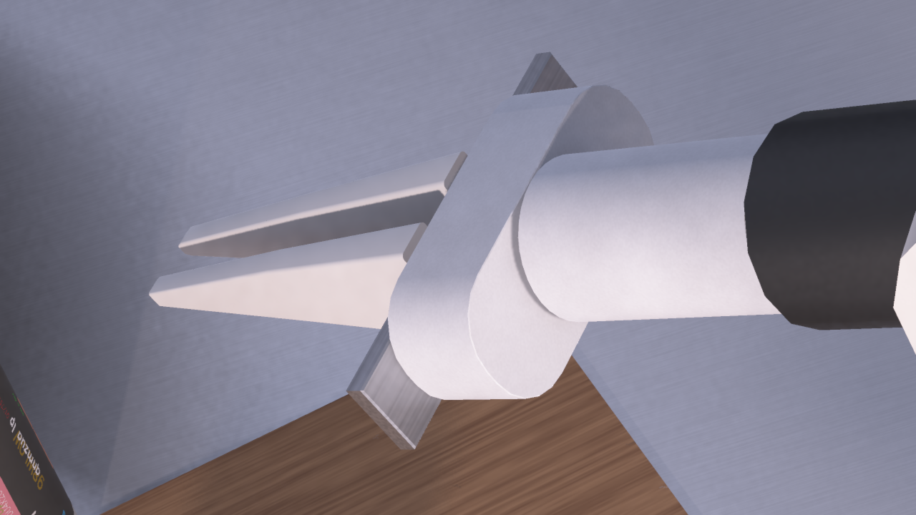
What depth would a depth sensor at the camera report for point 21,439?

The depth is 36.1 inches.

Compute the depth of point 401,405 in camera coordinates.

Point 401,405 sits about 25.1 inches away.

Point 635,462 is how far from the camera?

I'd say 36.6 inches.

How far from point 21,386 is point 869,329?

I'd say 13.5 inches.

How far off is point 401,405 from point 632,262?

About 2.9 inches, straight-line.

